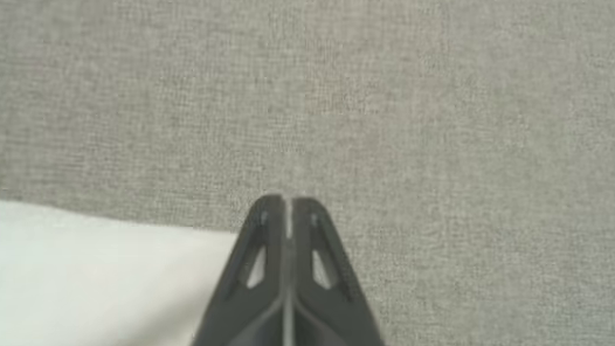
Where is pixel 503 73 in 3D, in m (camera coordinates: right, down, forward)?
(0.087, -0.044, 0.259)

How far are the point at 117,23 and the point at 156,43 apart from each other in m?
0.02

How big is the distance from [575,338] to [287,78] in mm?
148

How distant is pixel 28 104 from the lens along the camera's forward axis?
21.5 cm

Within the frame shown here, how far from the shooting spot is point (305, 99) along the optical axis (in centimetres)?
23.6

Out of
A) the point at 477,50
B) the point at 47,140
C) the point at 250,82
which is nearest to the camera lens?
the point at 47,140

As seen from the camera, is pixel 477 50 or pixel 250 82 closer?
pixel 250 82

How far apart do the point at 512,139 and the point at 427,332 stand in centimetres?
9.1

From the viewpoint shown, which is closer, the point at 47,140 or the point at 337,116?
the point at 47,140

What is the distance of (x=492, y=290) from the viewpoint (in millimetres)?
218

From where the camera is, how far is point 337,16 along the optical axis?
0.26 meters

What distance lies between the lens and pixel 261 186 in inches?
8.53

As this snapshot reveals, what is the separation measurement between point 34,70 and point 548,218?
21.3cm

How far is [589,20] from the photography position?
0.931 feet

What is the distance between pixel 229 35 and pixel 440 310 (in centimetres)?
13.9

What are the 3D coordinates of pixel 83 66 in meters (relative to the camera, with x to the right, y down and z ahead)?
(-0.091, -0.043, 0.226)

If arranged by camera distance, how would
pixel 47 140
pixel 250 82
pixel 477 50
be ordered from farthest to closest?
pixel 477 50, pixel 250 82, pixel 47 140

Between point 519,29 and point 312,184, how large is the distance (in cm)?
13.1

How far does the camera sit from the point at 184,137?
220 mm

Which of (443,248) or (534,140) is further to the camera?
(534,140)

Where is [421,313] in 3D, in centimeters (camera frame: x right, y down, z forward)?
(4.0, 5.0, 20.9)

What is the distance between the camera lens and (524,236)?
0.751 feet

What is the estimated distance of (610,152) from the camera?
0.830 ft
